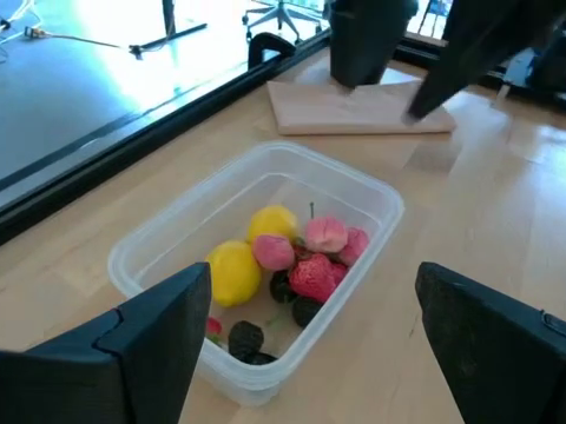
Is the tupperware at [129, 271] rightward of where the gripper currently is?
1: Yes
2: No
2
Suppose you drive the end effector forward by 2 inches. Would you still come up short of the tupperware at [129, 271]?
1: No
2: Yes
2
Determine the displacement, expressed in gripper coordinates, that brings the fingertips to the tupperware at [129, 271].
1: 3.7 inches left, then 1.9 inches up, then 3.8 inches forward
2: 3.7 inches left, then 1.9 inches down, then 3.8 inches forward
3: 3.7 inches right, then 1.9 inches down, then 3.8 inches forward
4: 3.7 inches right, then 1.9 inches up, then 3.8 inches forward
2
